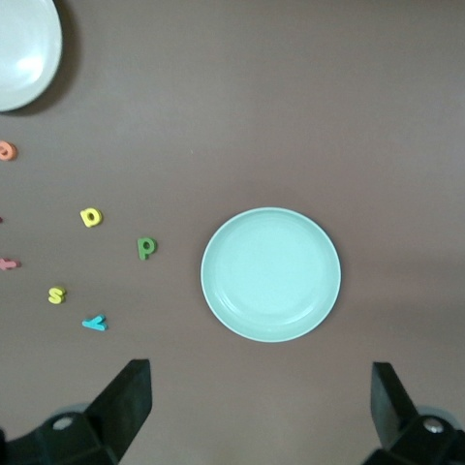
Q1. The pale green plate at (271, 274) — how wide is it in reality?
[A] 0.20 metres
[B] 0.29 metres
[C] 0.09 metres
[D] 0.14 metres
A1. A

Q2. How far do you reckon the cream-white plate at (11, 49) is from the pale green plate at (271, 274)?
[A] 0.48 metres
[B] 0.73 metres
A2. A

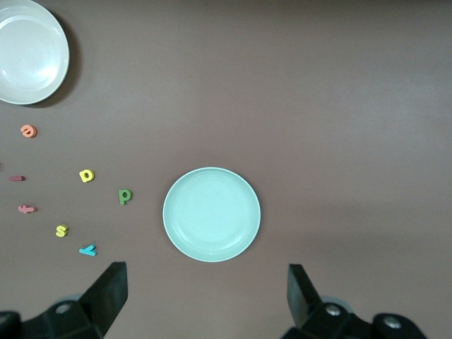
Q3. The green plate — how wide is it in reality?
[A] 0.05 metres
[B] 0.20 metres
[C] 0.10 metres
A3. B

